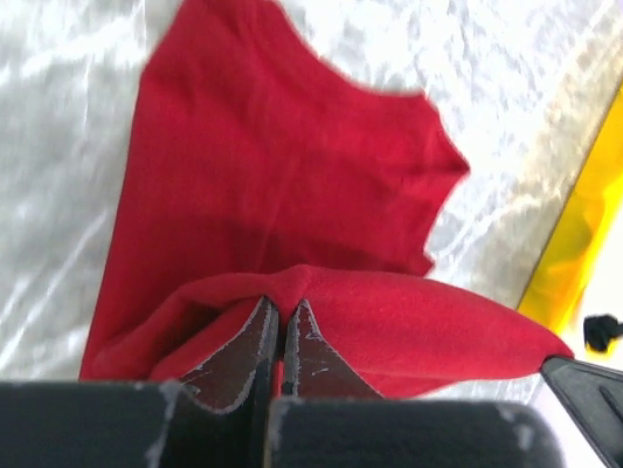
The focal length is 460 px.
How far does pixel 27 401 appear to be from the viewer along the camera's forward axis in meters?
0.032

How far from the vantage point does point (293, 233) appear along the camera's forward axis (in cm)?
31.3

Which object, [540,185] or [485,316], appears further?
[540,185]

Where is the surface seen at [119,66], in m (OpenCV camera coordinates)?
(-0.093, -0.081, 0.224)

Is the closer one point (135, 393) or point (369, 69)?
point (135, 393)

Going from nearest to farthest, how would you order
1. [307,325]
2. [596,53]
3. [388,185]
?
[307,325] < [388,185] < [596,53]

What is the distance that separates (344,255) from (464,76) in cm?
17.9

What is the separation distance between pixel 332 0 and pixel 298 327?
239 mm

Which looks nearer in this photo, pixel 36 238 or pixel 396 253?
pixel 36 238

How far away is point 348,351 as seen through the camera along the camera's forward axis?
0.181 m

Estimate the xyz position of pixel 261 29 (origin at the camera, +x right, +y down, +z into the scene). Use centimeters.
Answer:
(-2.8, -11.3, 25.8)

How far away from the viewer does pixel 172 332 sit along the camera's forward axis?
0.710 feet

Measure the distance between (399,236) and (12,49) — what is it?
0.927 feet

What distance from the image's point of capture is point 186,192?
257mm

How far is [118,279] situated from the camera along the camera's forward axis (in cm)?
24.7

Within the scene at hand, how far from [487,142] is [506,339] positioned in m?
0.229

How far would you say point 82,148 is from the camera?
8.83 inches

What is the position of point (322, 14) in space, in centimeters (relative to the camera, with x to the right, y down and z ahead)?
(0.6, -13.3, 28.2)

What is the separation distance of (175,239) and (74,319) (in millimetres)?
70

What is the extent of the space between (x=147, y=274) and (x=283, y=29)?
159 millimetres

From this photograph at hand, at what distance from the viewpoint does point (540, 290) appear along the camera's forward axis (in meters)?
0.549

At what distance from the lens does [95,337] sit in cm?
24.8

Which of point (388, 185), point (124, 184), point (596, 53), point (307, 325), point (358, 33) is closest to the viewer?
point (307, 325)
